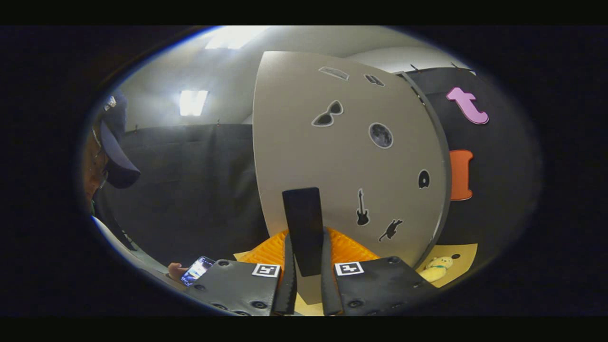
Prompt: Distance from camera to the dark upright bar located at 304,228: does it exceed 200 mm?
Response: no

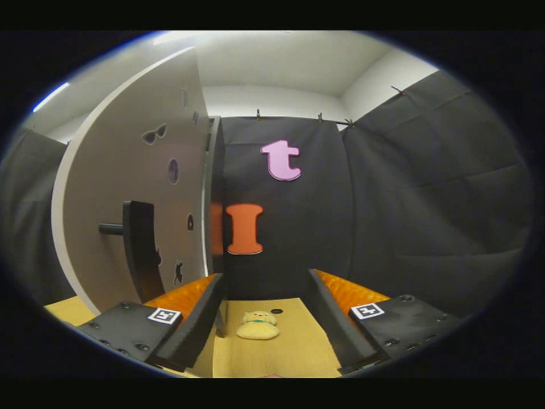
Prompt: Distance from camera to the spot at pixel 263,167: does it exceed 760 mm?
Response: yes

